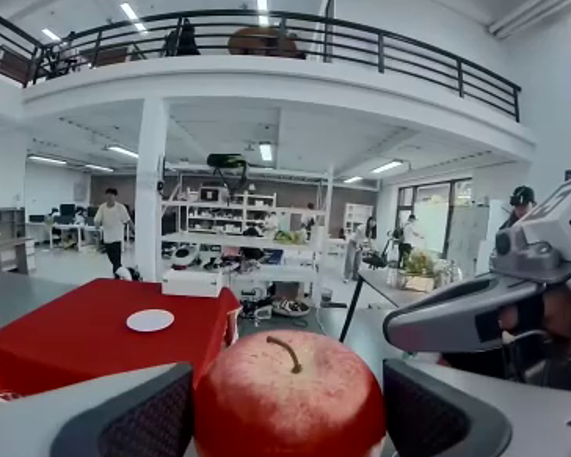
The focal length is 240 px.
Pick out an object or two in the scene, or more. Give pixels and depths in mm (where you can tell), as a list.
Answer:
- plate (149, 319): 698 mm
- apple (289, 423)

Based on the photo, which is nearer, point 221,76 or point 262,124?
point 221,76

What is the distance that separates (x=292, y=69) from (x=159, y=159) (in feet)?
5.90

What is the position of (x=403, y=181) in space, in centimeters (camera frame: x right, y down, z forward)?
(328.1, -135.0, 615.6)

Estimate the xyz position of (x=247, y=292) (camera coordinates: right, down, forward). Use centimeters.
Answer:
(-45.6, 75.6, 269.6)

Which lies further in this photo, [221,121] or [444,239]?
[444,239]

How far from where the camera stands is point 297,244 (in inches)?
113.37

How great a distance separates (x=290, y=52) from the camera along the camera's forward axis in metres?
2.66

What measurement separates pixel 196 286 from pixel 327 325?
178.8 cm

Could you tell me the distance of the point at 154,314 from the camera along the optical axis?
2.406 ft

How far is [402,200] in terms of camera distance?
6.30m

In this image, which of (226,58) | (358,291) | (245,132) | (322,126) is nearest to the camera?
(358,291)

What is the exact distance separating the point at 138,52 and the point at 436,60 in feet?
13.48

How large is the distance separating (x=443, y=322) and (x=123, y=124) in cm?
532.7

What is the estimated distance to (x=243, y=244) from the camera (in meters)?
2.69

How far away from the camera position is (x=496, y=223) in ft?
10.34

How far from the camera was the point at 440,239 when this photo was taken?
5297mm

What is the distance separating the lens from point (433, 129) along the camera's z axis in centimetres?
267.2
